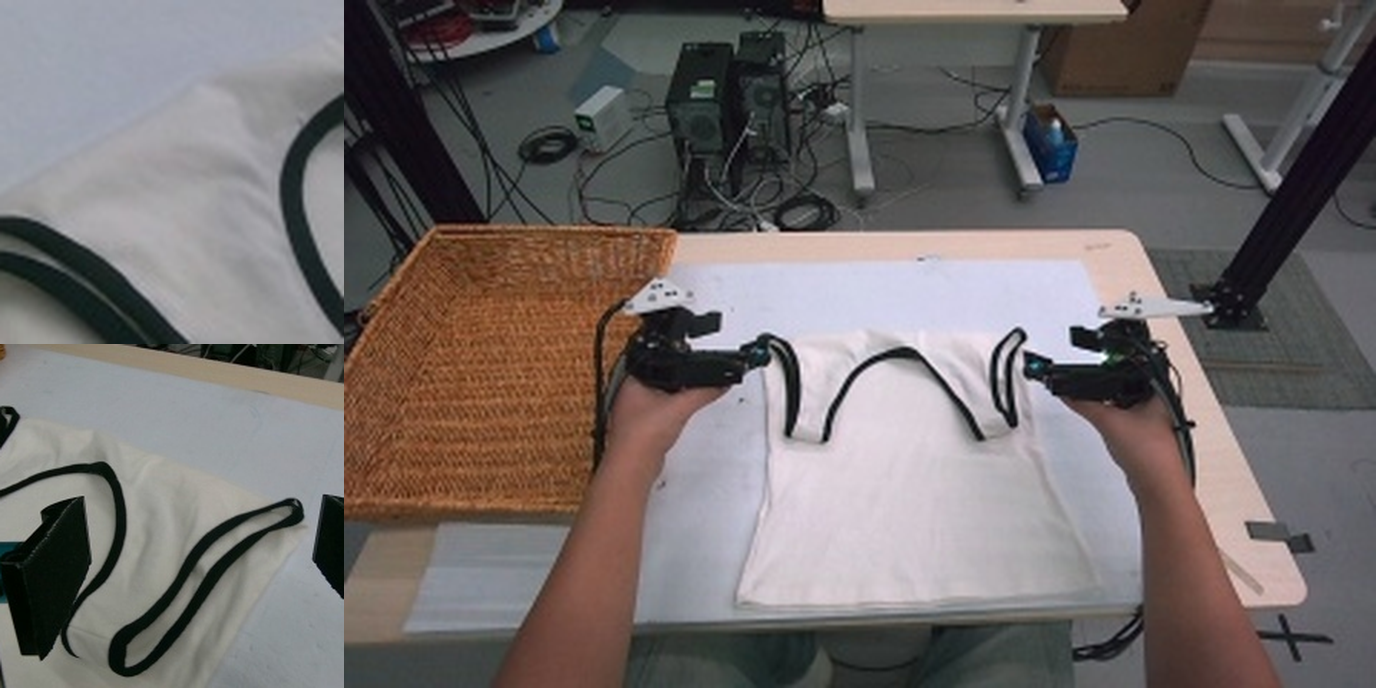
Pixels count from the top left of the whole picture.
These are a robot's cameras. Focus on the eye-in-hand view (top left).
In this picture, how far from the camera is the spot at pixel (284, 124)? Around 12.3 in.
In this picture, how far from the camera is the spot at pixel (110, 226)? Around 10.2 in.
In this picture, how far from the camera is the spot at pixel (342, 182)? Around 11.7 in.
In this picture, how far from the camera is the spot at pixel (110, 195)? Around 10.5 in.
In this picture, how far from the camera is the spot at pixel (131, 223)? Around 10.3 in.
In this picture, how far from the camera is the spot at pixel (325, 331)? Around 9.7 in.
